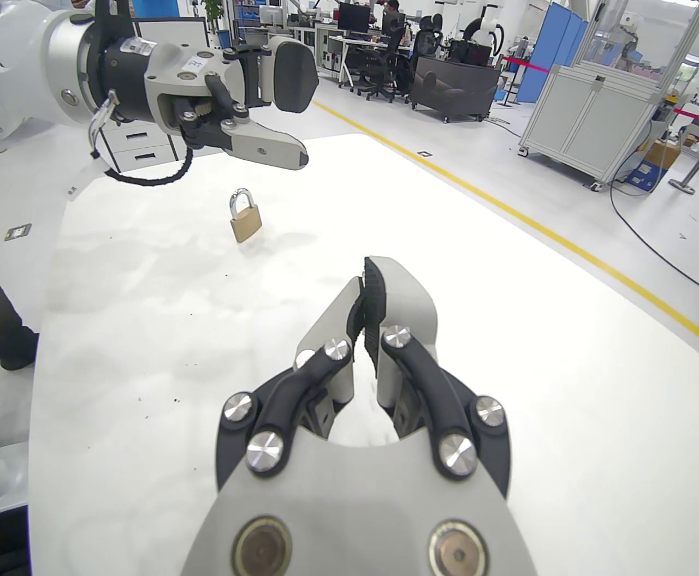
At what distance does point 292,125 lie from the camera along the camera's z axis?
9.380 ft

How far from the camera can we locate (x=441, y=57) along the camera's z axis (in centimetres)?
353.5

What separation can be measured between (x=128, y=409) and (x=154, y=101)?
0.233m

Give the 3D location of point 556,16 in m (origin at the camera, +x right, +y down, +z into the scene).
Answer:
(3.298, -4.172, 3.714)

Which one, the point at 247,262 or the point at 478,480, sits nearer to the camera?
the point at 478,480

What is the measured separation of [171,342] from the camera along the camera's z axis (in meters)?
0.241

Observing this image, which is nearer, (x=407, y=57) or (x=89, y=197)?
(x=89, y=197)

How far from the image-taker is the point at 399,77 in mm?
4019

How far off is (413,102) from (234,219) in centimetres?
426.2

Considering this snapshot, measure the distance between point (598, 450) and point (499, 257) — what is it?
0.232 metres

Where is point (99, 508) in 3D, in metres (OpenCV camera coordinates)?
(-0.169, 0.157, 0.149)

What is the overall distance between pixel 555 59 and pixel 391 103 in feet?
10.334

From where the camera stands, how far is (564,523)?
155 millimetres

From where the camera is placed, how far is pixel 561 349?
25.4 cm

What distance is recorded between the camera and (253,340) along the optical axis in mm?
245

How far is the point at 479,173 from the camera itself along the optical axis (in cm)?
236.0

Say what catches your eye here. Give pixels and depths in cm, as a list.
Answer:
- small brass padlock (247, 214): 34.8 cm

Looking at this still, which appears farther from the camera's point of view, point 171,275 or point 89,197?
point 89,197
